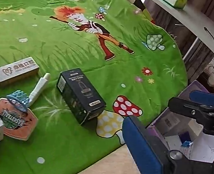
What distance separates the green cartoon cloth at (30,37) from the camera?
37.4 cm
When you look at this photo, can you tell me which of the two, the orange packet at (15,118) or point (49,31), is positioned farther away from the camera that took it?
point (49,31)
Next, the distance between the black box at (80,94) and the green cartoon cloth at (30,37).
20.4 cm
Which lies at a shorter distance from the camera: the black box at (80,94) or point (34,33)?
the black box at (80,94)
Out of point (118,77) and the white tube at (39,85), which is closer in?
the white tube at (39,85)
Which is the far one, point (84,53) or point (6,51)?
point (84,53)
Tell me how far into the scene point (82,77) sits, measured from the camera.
30.0 cm
